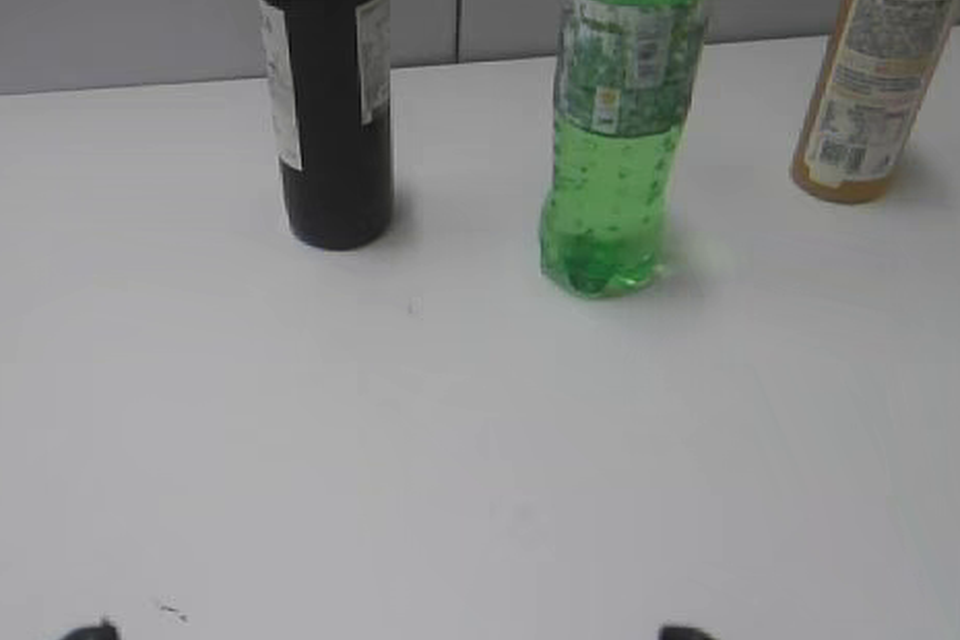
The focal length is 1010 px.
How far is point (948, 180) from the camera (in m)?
0.548
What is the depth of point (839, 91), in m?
0.498
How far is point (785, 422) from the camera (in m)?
0.429
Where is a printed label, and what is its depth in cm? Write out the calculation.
Position in the image: (620, 67)
Edge pixels: (560, 60), (693, 70)
Size in the image = sqrt((693 - 560)^2 + (70 - 60)^2) = 133 px
True size ≈ 5.3 cm
Distance = focal length * true size / size in the image = 1010 * 5.3 / 133 = 40.2 cm
